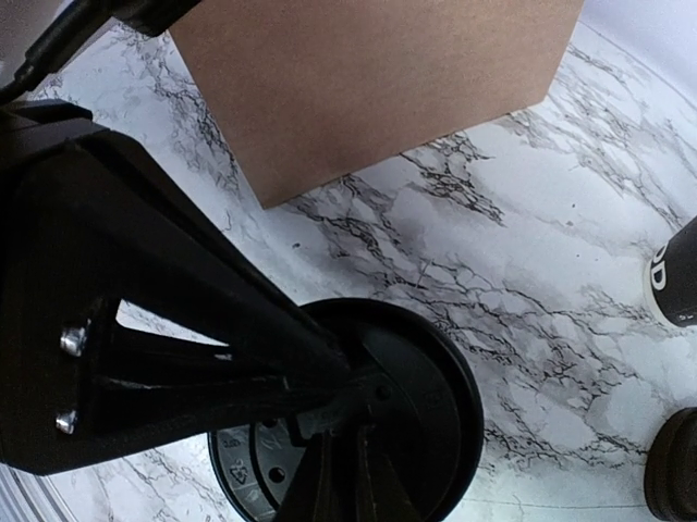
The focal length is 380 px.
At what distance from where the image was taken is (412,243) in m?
0.246

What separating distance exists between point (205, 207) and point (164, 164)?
0.065 m

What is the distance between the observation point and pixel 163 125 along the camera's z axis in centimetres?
30.6

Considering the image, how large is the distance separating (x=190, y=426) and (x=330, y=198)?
207mm

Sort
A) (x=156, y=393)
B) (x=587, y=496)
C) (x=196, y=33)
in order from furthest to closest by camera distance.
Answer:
(x=587, y=496) > (x=196, y=33) > (x=156, y=393)

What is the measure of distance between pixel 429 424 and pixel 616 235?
245mm

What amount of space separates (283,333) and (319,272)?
171mm

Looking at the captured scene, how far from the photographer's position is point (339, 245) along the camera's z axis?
25.0cm

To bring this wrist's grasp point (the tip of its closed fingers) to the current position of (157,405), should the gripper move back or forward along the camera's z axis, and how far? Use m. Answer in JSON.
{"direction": "back", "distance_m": 0.022}

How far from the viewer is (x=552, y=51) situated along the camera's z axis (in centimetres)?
22.4

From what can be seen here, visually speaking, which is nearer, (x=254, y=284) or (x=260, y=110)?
(x=254, y=284)

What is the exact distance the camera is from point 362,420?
9.5 centimetres

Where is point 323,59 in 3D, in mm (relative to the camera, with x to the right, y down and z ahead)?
(-8, -104, 177)

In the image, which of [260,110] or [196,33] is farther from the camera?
[260,110]

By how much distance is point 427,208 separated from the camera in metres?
0.254

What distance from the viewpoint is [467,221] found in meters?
0.249

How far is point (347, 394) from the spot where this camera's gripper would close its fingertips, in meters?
0.015

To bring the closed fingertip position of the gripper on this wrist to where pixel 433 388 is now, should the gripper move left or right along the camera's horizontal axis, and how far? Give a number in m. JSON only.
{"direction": "right", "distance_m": 0.025}

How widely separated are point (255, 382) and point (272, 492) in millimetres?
46

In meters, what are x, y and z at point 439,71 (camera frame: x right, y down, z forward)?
(0.064, -0.119, 0.215)

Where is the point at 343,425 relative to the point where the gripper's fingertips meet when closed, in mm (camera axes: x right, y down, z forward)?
(0, -6, 2)

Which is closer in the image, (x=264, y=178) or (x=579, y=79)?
(x=264, y=178)

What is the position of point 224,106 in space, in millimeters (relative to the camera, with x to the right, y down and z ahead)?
(-59, -78, 177)

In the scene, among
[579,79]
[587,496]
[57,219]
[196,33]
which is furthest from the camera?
[579,79]

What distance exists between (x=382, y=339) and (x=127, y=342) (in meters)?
0.070

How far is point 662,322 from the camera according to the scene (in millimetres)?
207

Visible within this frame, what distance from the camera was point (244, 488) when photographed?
0.102 metres
